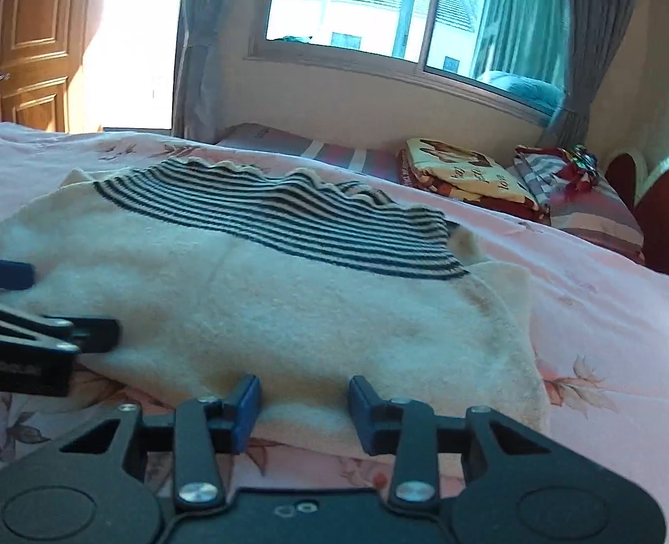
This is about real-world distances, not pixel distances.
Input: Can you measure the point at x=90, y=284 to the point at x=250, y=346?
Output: About 10.4 centimetres.
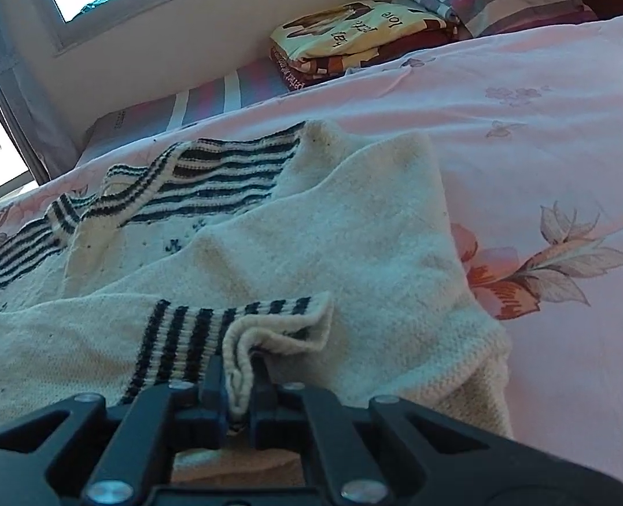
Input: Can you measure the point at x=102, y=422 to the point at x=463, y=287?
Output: About 13.3 centimetres.
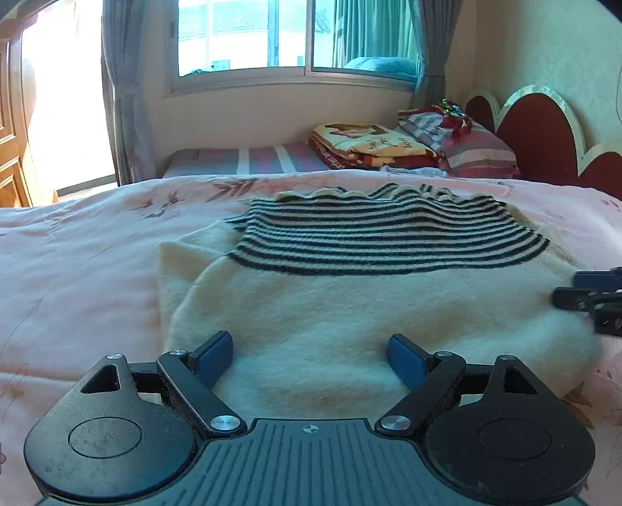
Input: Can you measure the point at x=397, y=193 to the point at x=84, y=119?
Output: About 261.4 centimetres.
